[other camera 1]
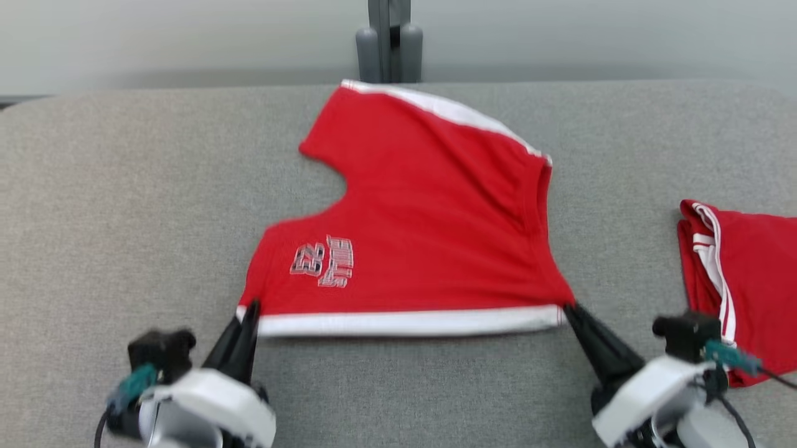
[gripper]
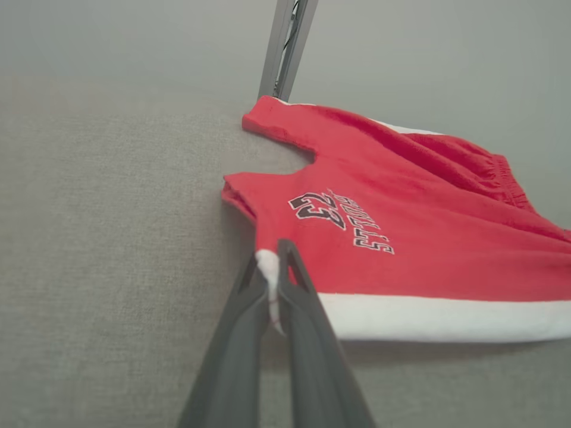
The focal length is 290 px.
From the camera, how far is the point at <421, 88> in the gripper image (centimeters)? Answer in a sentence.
Along the camera's viewing axis, the point at <421, 88> in the gripper image is 68.3 cm out.
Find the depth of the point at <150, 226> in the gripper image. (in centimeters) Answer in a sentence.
The distance from the camera to the point at <150, 226> in the gripper image comes out to 18.7 cm.
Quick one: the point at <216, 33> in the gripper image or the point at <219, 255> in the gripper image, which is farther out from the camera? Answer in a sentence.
Between the point at <216, 33> in the gripper image and the point at <219, 255> in the gripper image, the one that lies farther from the camera is the point at <216, 33> in the gripper image.
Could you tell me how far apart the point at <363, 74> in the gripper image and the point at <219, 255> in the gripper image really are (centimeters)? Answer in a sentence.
The actual distance between the point at <363, 74> in the gripper image and the point at <219, 255> in the gripper image is close to 60.4 cm.
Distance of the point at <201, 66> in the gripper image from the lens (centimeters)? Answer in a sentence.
The distance from the camera to the point at <201, 66> in the gripper image is 58.6 cm.
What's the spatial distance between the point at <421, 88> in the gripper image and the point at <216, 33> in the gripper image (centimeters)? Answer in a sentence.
As the crow flies, the point at <421, 88> in the gripper image to the point at <216, 33> in the gripper image is 46.5 cm.
